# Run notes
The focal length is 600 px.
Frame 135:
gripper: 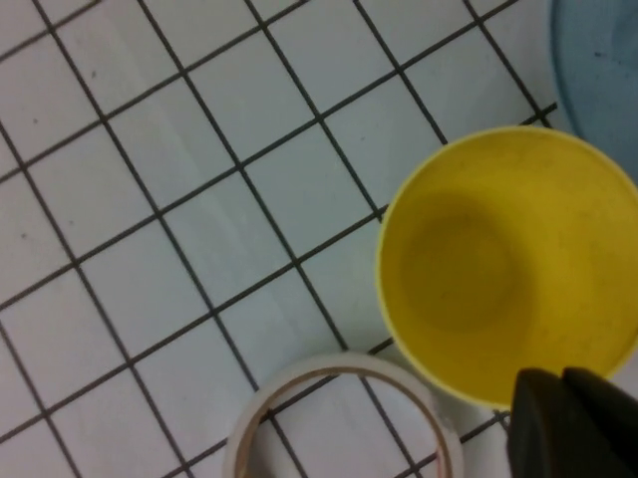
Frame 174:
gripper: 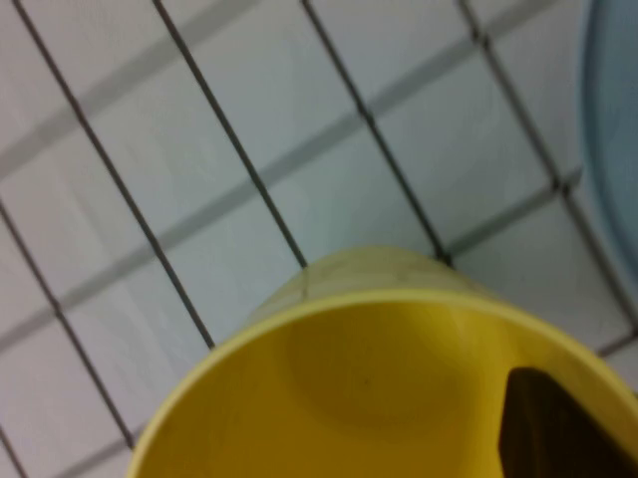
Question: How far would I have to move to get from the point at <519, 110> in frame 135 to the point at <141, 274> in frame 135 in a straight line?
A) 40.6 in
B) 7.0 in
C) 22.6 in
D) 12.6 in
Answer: B

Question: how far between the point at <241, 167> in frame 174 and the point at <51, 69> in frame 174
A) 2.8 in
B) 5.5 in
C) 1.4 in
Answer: A

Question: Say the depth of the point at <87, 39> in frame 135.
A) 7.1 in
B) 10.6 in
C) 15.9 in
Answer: B

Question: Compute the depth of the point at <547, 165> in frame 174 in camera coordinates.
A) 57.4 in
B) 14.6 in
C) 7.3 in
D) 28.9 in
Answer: C

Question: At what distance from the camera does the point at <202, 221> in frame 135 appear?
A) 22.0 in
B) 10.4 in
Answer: B

